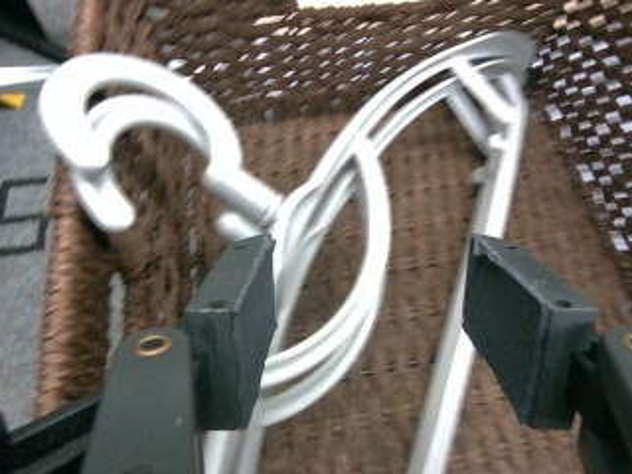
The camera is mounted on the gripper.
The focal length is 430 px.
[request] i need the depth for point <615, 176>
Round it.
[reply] Depth: 9 in.
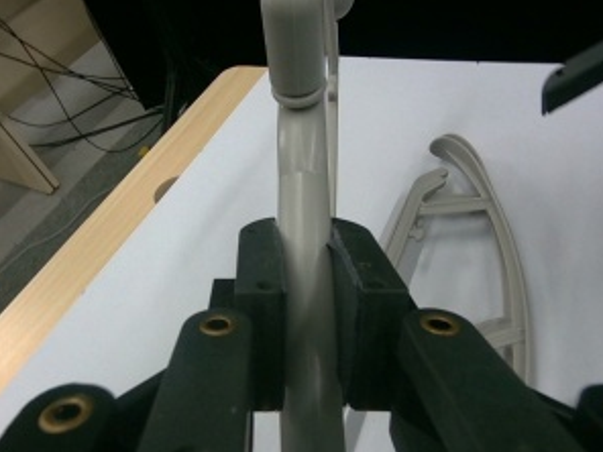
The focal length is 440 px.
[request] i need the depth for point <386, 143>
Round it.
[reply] Depth: 17 in.
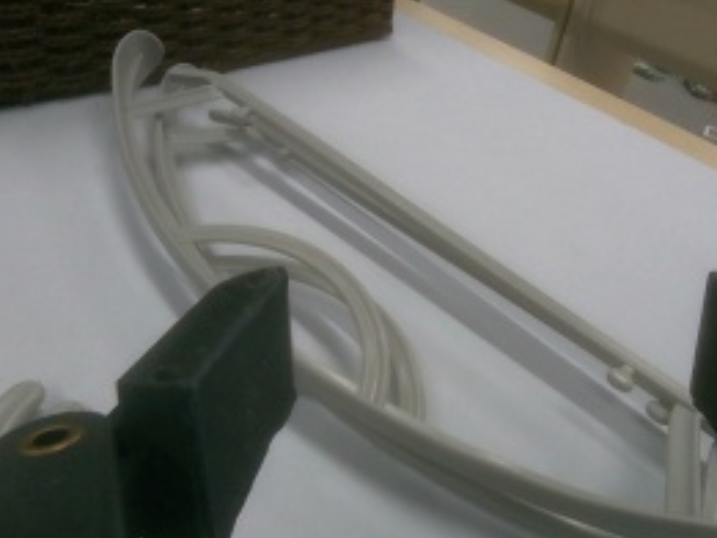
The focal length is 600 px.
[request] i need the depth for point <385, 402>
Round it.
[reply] Depth: 8 in.
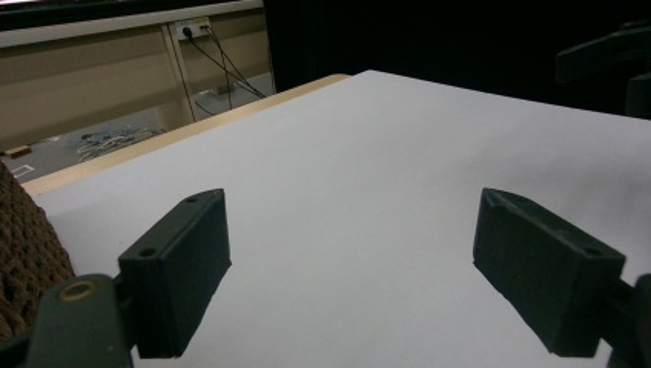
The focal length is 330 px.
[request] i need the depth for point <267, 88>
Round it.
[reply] Depth: 77 in.
